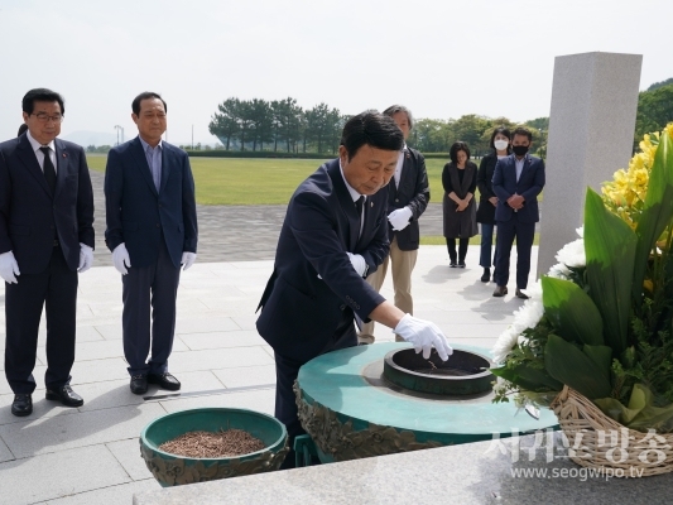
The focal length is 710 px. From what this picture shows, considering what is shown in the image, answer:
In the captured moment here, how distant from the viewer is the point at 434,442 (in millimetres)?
2152

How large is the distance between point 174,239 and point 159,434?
2376 millimetres

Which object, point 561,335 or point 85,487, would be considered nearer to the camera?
point 561,335

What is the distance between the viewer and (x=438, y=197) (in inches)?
1008

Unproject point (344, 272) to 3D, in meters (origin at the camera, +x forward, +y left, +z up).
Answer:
(2.65, -0.03, -0.07)

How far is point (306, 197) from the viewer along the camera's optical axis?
9.14ft

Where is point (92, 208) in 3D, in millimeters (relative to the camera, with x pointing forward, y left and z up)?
(4672, 1614, 289)

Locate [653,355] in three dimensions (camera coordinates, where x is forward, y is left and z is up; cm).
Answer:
(168, -74, -24)

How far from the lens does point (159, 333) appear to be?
481 centimetres

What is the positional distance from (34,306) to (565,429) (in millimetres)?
3512

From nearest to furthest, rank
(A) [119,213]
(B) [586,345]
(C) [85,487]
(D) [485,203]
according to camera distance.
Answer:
1. (B) [586,345]
2. (C) [85,487]
3. (A) [119,213]
4. (D) [485,203]

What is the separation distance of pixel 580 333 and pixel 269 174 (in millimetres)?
38556

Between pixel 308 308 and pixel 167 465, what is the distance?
0.93 meters

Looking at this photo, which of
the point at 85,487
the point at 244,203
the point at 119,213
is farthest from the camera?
the point at 244,203

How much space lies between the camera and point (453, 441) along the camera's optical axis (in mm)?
2149

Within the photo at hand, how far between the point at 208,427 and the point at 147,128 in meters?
2.58

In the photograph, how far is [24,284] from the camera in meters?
4.27

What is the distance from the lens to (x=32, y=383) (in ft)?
14.0

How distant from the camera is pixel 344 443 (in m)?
2.27

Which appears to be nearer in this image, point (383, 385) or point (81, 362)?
point (383, 385)

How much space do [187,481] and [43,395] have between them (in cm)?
266

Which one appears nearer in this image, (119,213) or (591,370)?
(591,370)

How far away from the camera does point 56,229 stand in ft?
14.2
